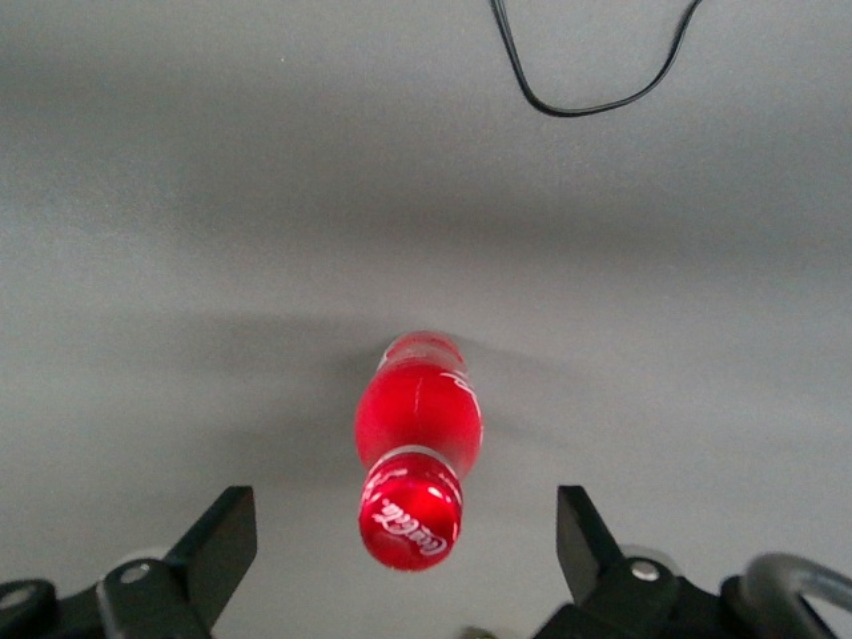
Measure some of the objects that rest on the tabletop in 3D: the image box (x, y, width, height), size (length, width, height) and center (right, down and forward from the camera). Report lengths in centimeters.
- red coca-cola bottle: [355, 331, 127, 240]; [4.3, 4.3, 18.1]; [-0.2, 3.2, 21.6] cm

